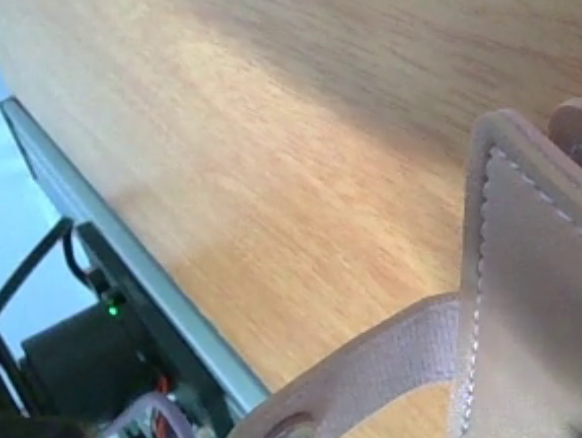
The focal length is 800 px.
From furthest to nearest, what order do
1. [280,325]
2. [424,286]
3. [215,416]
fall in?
[215,416]
[280,325]
[424,286]

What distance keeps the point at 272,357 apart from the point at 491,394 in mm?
179

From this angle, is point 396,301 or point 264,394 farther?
point 264,394

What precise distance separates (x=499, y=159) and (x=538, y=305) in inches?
0.64

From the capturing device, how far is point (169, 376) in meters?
0.44

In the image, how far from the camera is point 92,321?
45.5 centimetres

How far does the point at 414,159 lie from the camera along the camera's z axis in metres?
0.12

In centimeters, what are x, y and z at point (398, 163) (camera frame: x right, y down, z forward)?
(1.8, -0.9, 12.8)

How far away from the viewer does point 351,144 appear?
14.1 centimetres

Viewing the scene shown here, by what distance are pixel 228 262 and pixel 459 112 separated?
166 millimetres

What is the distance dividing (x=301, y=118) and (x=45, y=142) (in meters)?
0.44

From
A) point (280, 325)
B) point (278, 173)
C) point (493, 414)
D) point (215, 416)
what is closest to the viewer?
point (493, 414)

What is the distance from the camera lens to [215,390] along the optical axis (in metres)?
0.40

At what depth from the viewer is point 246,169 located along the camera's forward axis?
0.20 m

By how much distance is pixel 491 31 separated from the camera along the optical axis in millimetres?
92

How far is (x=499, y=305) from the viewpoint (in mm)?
90

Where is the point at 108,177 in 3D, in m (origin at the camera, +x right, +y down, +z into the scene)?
(-0.087, -0.020, 0.403)

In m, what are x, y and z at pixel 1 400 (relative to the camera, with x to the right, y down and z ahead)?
(-0.146, 0.093, 0.431)

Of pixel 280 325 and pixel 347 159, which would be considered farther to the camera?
pixel 280 325

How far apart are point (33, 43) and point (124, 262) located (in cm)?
12.7

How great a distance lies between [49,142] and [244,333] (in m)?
0.31

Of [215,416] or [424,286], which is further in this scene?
[215,416]

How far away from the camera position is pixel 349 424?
11.7 centimetres
